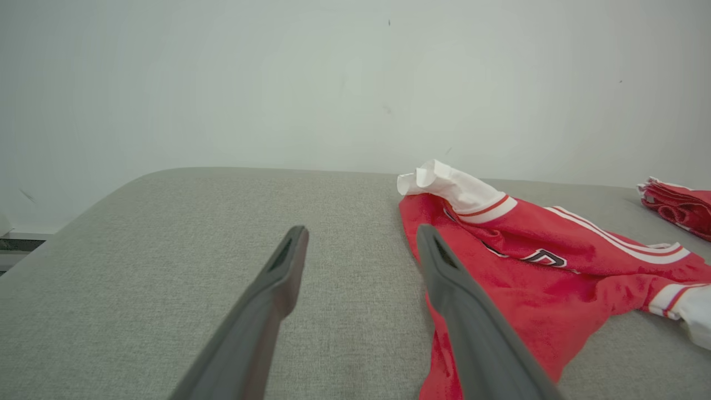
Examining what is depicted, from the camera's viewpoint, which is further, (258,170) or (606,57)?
(606,57)

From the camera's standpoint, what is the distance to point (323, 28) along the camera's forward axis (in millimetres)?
534

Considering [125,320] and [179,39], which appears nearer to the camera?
[125,320]

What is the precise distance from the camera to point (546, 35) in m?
0.559

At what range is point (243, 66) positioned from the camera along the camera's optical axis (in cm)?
56.1

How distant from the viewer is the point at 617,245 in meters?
0.255

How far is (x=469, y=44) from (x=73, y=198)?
105.1 cm

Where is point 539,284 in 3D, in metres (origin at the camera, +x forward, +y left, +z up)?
(0.235, -0.162, -0.081)

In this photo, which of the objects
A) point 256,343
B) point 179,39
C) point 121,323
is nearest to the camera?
point 256,343

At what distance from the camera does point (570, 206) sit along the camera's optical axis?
1.316 ft

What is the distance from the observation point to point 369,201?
1.193 feet

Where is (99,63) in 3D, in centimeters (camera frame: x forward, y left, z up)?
(54.8, 53.8, 27.3)

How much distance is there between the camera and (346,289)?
0.231 metres

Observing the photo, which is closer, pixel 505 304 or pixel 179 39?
pixel 505 304

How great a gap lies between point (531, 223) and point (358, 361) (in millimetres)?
197

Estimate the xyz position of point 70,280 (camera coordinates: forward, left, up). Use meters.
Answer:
(0.233, 0.256, -0.080)

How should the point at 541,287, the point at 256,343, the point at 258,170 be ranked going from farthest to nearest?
the point at 258,170 → the point at 541,287 → the point at 256,343

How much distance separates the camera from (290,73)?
569mm

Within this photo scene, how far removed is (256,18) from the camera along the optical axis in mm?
522

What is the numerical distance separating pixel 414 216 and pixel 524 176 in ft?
1.880

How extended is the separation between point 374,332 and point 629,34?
82.9cm

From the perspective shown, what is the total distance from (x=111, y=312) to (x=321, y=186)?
0.261 meters

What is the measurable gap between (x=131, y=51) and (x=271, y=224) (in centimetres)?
54.3
